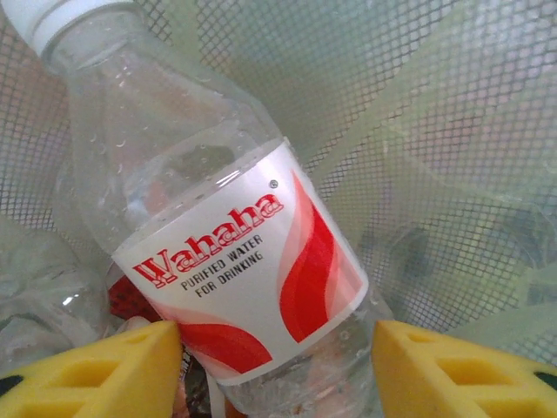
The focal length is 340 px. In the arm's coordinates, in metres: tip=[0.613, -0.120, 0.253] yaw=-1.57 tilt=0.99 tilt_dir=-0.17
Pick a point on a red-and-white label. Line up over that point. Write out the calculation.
Red-and-white label: at (256, 273)
Going straight down, the gripper lands at: (276, 339)
Offset right in the picture: about -0.009 m
Offset up in the picture: about 0.012 m
Picture right, in the arm's axes = (cos(yaw), sin(yaw)) = (cos(-1.57), sin(-1.57)) = (0.001, -1.000)
Picture up, in the arm's axes = (-sin(yaw), cos(yaw)) = (1.000, 0.001)
Move = offset right * picture right + offset up * picture up = -0.009 * (0.001, -1.000) + 0.012 * (1.000, 0.001) = (0.012, 0.009) m
Target = tip + move = (0.613, -0.120) + (0.012, 0.009) = (0.625, -0.111) m
Distance to move = sqrt(0.012^2 + 0.009^2) = 0.015 m
Lined up to begin with (within 0.02 m)? 0.015 < 0.02, so yes
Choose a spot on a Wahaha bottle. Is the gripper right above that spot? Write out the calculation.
Wahaha bottle: at (196, 195)
Going straight down, the gripper lands at: (276, 339)
Offset right in the picture: about -0.025 m
Offset up in the picture: about 0.028 m
Picture right, in the arm's axes = (cos(yaw), sin(yaw)) = (cos(-1.57), sin(-1.57)) = (0.001, -1.000)
Picture up, in the arm's axes = (-sin(yaw), cos(yaw)) = (1.000, 0.001)
Move = offset right * picture right + offset up * picture up = -0.025 * (0.001, -1.000) + 0.028 * (1.000, 0.001) = (0.028, 0.025) m
Target = tip + move = (0.613, -0.120) + (0.028, 0.025) = (0.641, -0.095) m
Distance to move = sqrt(0.028^2 + 0.025^2) = 0.038 m
Lined up (within 0.02 m)? 0.038 >= 0.02, so no
